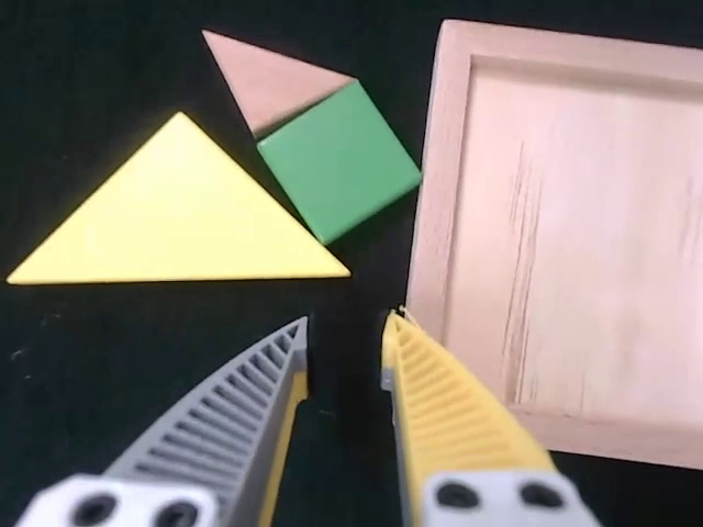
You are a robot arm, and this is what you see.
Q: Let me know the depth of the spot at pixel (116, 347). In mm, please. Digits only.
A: 153
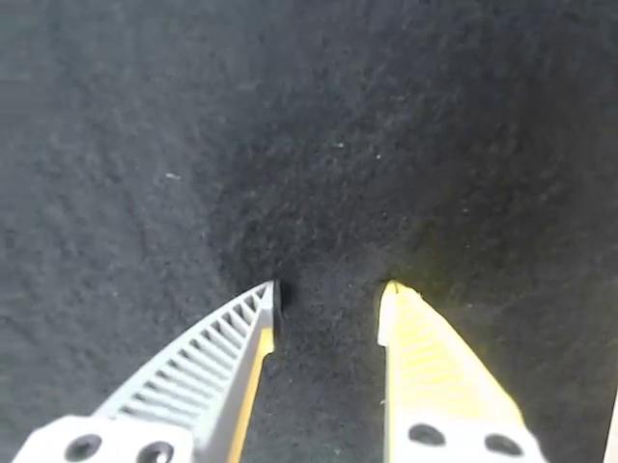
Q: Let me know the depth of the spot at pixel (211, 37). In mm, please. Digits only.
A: 97
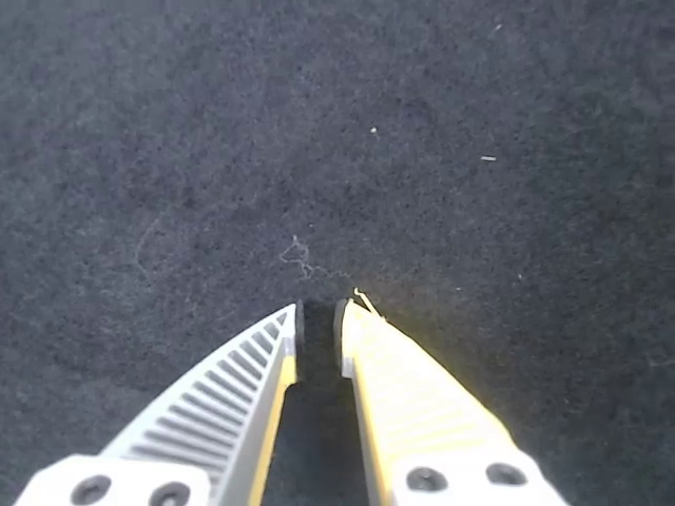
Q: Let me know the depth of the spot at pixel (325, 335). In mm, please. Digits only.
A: 127
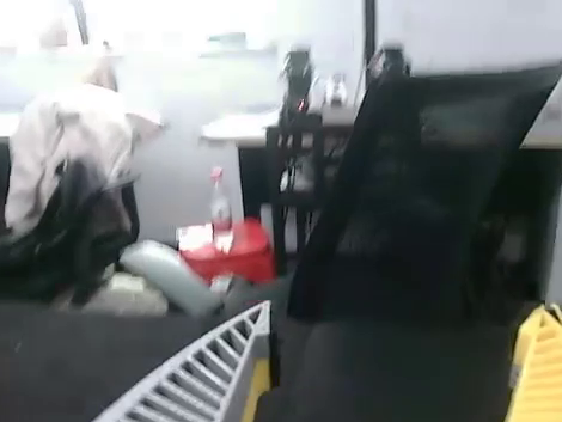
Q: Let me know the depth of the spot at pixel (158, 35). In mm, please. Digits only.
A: 1727
